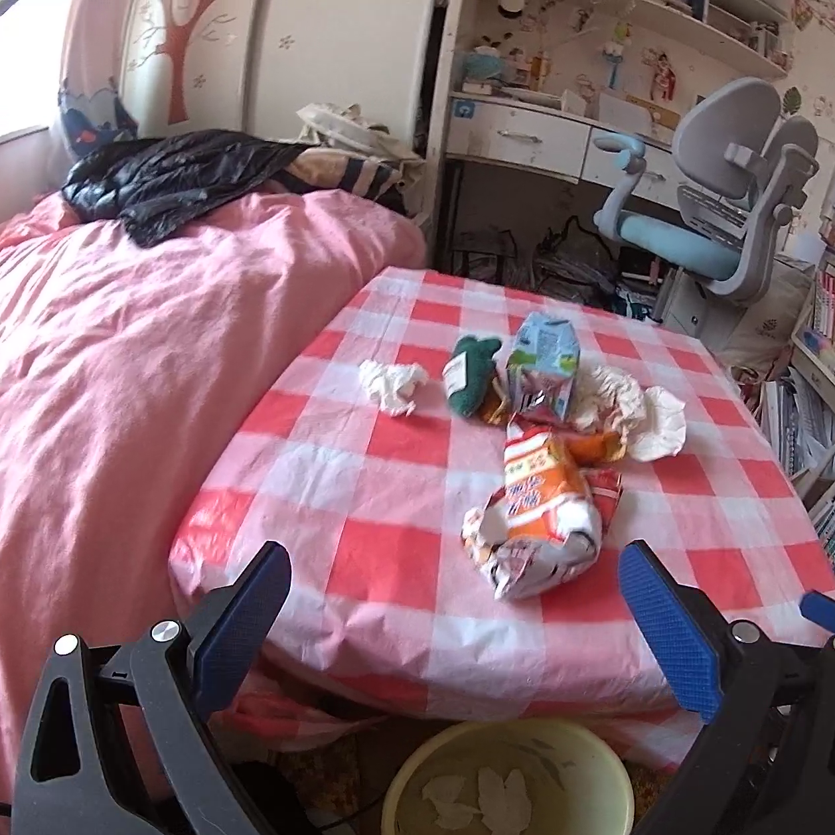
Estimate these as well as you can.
which way does the tissue at <391, 385> need to move to get to the orange snack bag at <537, 524>? left or right?
Answer:
right
To put the carton at <545, 375> where the tissue at <391, 385> is, should it go right or left in the photo?
Answer:
left
Toward the orange snack bag at <537, 524>, does the carton at <545, 375> need to move up or down in the image?
Answer:
down
quick one: in the image, would the orange snack bag at <537, 524> go down or up to get to the green wrapper at <469, 385>?
Answer:
up
